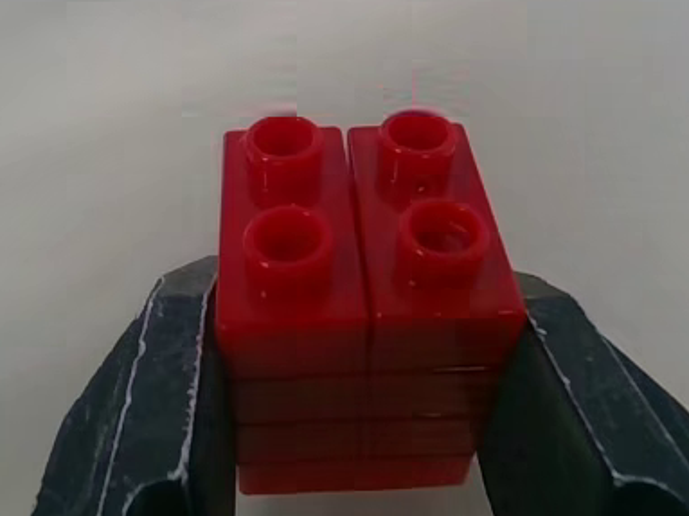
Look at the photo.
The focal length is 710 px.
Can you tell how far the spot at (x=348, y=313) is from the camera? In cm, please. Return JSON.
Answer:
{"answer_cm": 7.1}
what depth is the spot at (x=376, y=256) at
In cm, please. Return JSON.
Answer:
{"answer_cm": 7.6}
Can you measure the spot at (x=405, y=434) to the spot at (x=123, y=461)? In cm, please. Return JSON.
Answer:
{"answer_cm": 3.7}
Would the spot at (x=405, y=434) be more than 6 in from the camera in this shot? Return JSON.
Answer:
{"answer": false}
